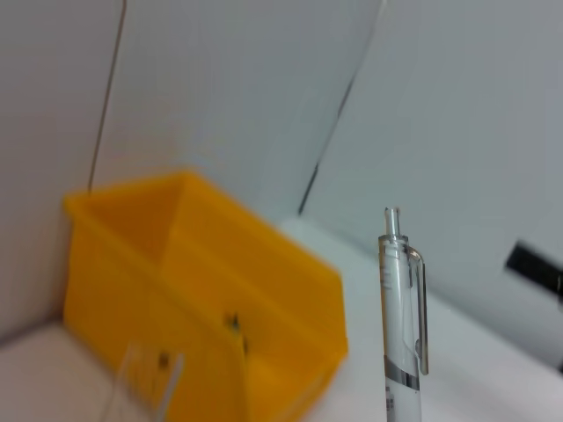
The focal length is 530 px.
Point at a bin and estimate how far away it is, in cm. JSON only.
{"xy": [177, 268], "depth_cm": 53.3}
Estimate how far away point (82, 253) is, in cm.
41.8
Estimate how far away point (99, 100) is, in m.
0.388
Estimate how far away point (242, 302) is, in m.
0.497
